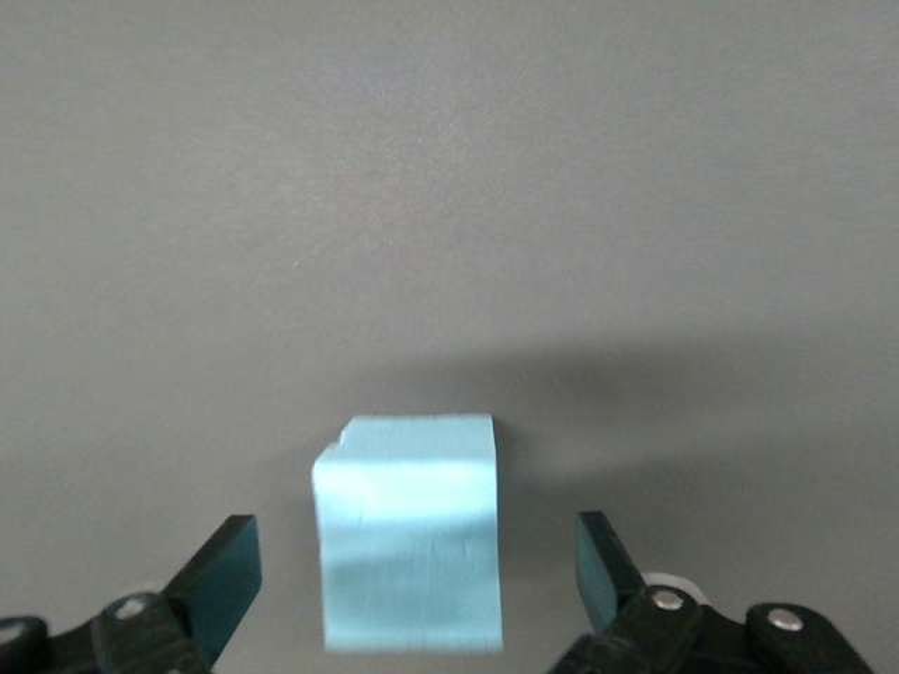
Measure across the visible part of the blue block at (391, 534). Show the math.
Real span ≈ 5.4 cm
Edge pixels: (320, 537), (496, 531)
Apparent span = √((496 − 320)² + (537 − 531)²) = 176 px
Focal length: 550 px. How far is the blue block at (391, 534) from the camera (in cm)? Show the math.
Depth = focal length × real span / apparent span = 550 × 5.4 / 176 = 16.9 cm
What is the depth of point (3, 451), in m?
0.234
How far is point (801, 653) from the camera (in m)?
0.089
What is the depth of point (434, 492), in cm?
16.2
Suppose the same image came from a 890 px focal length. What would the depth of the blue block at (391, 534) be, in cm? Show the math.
Depth = focal length × real span / apparent span = 890 × 5.4 / 176 = 27.3 cm
